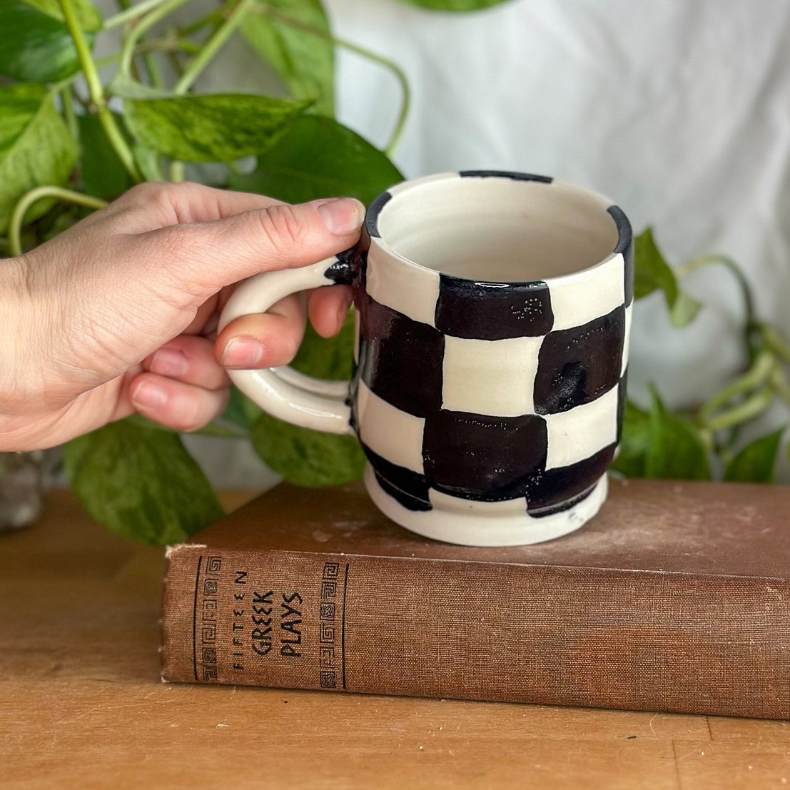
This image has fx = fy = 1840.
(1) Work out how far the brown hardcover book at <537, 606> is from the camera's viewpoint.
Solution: Close to 55.7 centimeters.
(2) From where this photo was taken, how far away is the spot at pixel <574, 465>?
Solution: I'd say 56.7 centimeters.
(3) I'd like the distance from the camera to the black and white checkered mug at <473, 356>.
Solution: Depth: 54.1 centimeters.
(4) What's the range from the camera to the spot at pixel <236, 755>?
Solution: 53.8 centimeters, roughly.
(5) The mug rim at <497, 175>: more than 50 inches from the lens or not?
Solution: no
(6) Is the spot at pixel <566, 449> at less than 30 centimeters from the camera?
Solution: no
